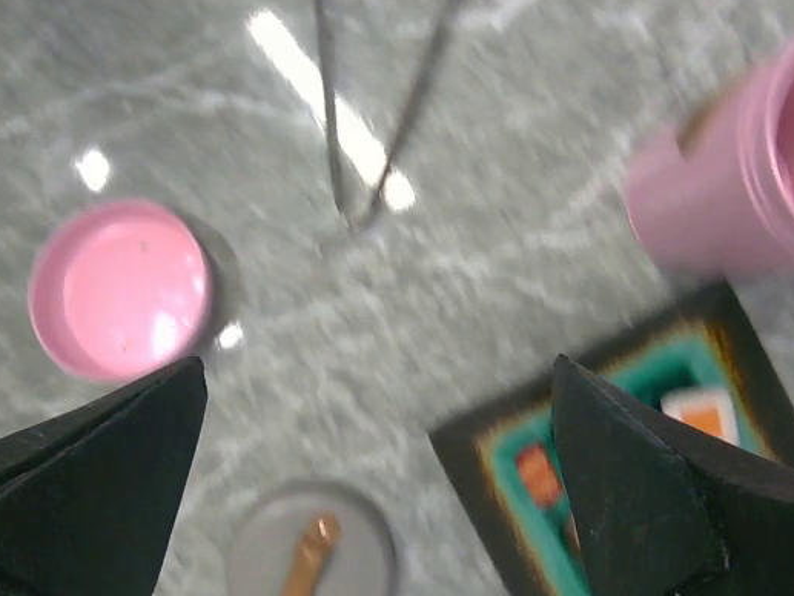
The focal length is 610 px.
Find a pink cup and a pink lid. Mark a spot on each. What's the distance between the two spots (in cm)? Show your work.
Pink cup: pixel (771, 189), depth ≈ 24.4 cm
Pink lid: pixel (119, 286), depth ≈ 38.8 cm
Gap across the image ≈ 33.3 cm
Depth gap = 38.8 - 24.4 = 14.4 cm
Distance = √(gap across the image² + depth gap²) = √(33.3² + 14.4²) = 36.3 cm
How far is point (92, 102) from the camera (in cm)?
39.6
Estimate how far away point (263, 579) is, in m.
0.374
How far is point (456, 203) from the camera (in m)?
0.392
